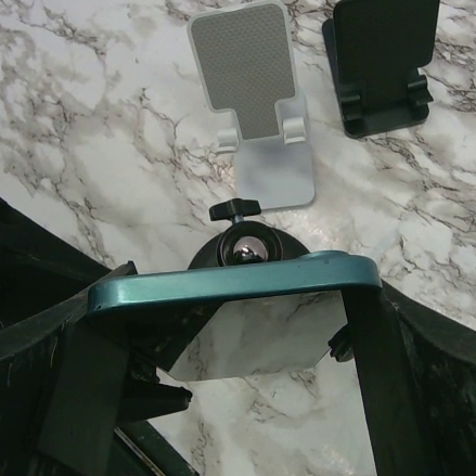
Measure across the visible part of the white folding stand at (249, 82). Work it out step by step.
Actual size ≈ 15.7 cm
Opposite edges: (234, 7), (276, 208)
Size in pixels = √((276 - 234)² + (208 - 7)²) = 205 px
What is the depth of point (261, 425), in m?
0.331
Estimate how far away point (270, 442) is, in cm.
32.7
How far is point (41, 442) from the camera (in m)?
0.081
